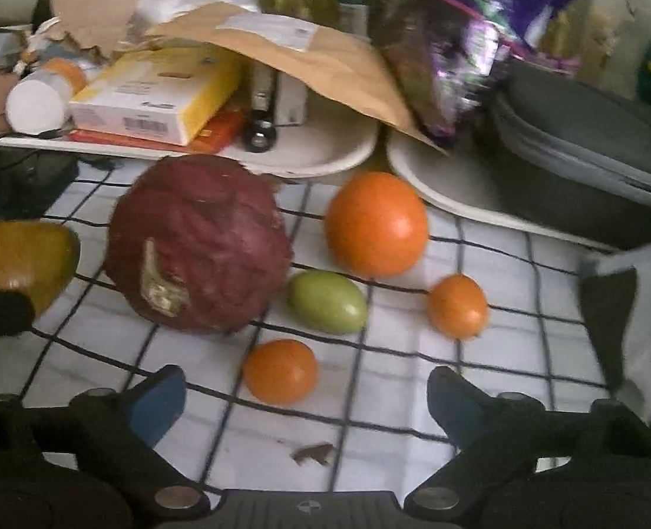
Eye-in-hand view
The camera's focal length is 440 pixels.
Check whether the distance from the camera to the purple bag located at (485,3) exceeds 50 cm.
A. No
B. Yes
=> A
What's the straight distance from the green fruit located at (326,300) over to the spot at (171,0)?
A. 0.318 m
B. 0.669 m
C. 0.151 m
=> A
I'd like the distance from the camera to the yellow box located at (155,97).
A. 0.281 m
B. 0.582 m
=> A
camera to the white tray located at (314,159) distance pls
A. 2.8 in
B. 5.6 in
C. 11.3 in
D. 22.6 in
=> C
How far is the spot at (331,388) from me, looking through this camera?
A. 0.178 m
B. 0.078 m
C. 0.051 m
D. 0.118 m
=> A
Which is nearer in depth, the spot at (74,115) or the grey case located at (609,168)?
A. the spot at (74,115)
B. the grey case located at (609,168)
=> B
